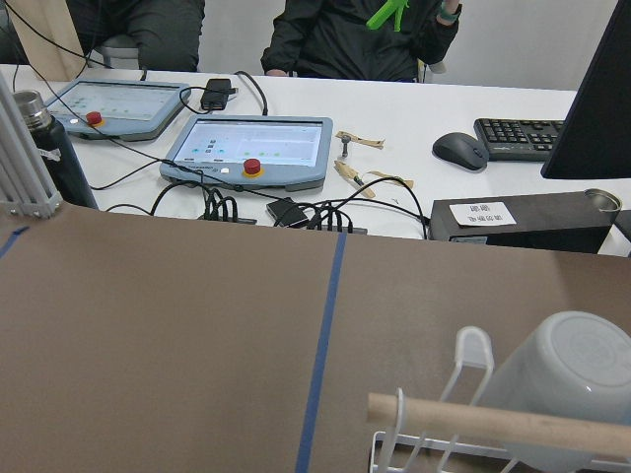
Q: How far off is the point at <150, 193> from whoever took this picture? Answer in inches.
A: 31.4 inches
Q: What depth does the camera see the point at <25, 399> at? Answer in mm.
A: 402 millimetres
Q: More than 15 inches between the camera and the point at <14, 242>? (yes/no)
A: yes
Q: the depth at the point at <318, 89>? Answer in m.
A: 1.095 metres
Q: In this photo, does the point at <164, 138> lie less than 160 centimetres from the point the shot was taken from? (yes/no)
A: yes
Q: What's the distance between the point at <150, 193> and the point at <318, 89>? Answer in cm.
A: 50.3 centimetres
